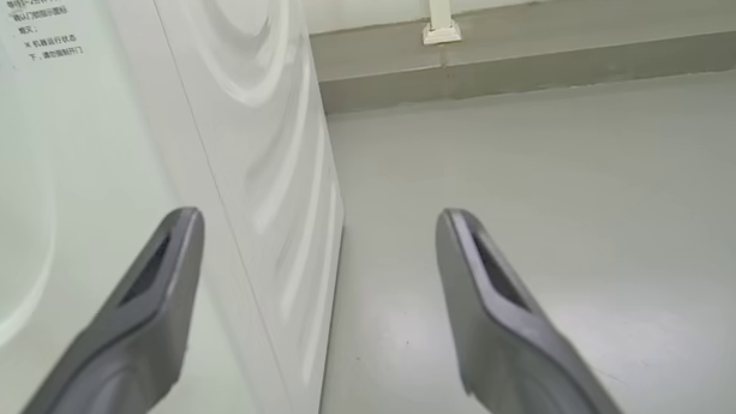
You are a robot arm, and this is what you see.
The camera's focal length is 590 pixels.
Input: Compute the norm of the vector from the spot at (666, 147) to the spot at (539, 409). In cm, please. A rough figure will do. Number only.
Output: 97
Input: Work out whether the spot at (358, 31) or the spot at (554, 59) is the more distant one.
Output: spot at (358, 31)
Input: From the camera's point of view, is the spot at (317, 281) more than 150 centimeters away?
Output: No.
Input: Of the two, the spot at (273, 247) and the spot at (539, 409), which is closest to the camera?
Output: spot at (539, 409)
Input: What's the camera depth reading for the spot at (666, 147), in cm? A rough figure will do. Number only.
Output: 94
